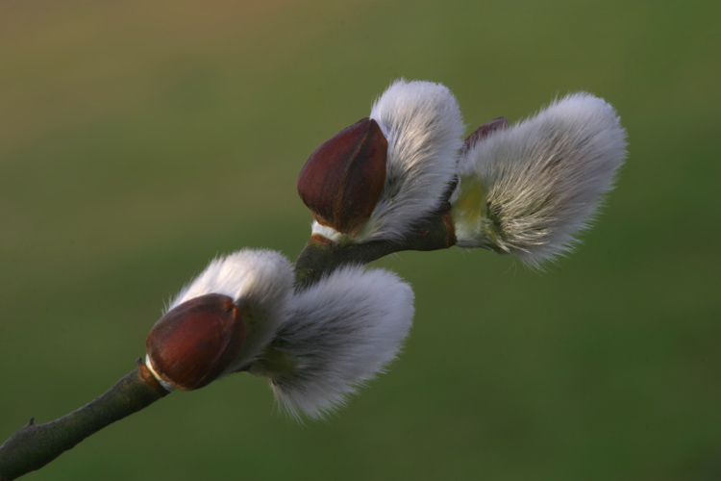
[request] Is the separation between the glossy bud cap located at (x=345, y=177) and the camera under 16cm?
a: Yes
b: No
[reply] a
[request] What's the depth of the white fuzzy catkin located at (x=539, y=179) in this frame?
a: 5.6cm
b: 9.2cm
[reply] b
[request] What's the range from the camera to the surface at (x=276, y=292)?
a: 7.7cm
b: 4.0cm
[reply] a
